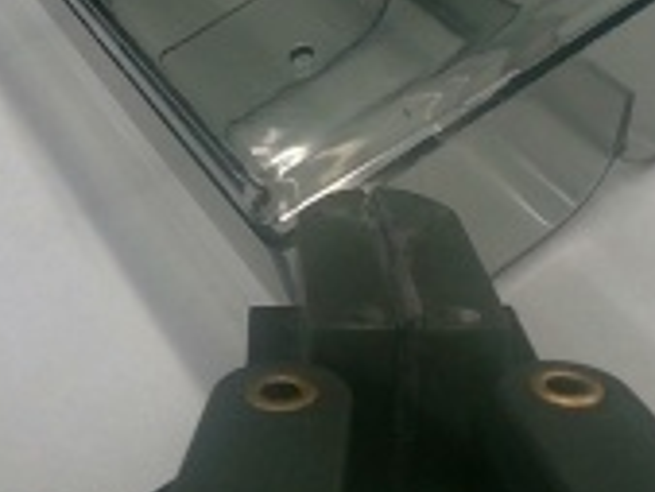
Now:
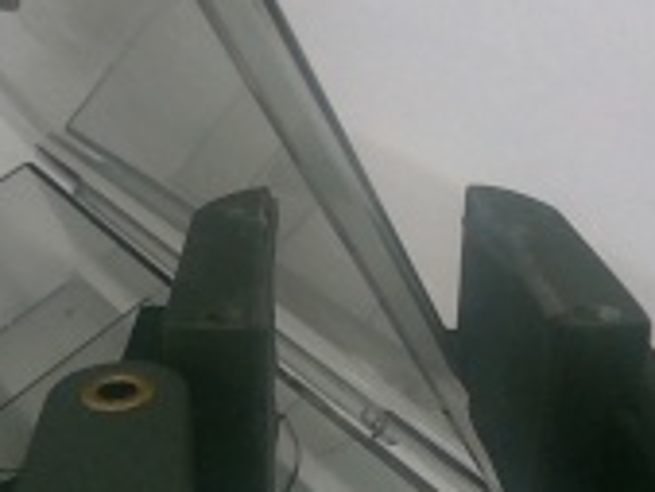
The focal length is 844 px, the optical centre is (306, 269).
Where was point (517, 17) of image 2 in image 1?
out of view
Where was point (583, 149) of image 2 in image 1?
out of view
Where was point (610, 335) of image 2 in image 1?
on the gripper
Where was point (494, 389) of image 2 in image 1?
on the gripper
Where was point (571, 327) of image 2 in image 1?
on the gripper
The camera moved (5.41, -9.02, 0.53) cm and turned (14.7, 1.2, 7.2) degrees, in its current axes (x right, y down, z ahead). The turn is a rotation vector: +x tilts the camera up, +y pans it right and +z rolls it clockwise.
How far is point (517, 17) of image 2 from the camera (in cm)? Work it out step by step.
In image 1: out of view, so can't triangulate
Depth by eye: about 31.9 cm
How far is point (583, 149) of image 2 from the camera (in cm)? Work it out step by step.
In image 1: out of view, so can't triangulate
Depth by eye: about 25.9 cm
